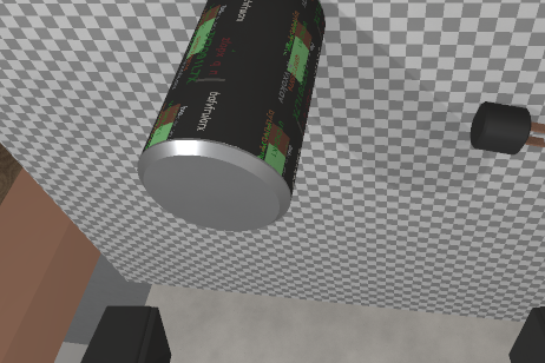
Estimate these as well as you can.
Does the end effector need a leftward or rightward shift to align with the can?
left
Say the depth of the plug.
11.9 in
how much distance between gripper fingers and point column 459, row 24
8.4 in
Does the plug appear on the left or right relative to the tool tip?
right
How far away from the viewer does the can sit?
8.1 in
